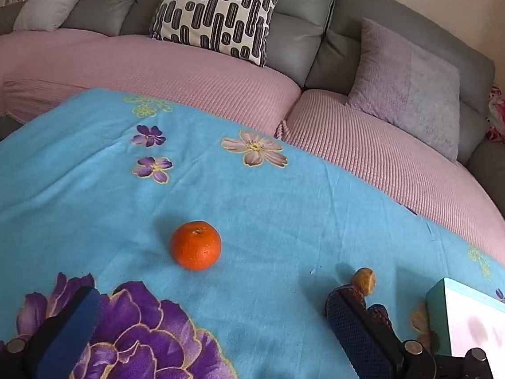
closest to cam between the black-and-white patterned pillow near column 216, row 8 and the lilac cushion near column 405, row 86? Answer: The lilac cushion is in front.
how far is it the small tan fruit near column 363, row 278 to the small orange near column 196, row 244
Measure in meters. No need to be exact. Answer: Around 0.15 m, point to point.
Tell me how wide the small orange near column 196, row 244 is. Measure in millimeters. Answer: 38 mm, roughly.
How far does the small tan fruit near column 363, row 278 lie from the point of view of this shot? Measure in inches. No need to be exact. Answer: Roughly 8 in.
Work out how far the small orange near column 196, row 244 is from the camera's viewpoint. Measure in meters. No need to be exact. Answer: It's 0.19 m away.
